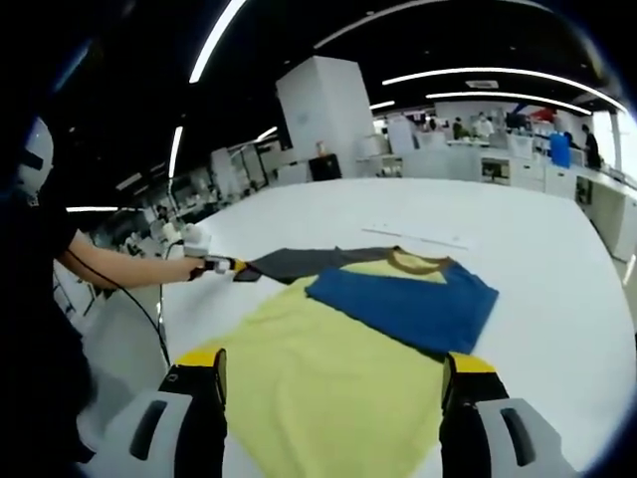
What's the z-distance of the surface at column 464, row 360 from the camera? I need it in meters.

0.083

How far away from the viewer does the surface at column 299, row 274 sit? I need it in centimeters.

43.7

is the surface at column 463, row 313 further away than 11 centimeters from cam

yes

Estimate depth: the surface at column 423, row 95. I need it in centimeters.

429.8

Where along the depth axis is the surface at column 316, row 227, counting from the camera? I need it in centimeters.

67.7

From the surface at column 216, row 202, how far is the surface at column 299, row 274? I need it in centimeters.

514.8

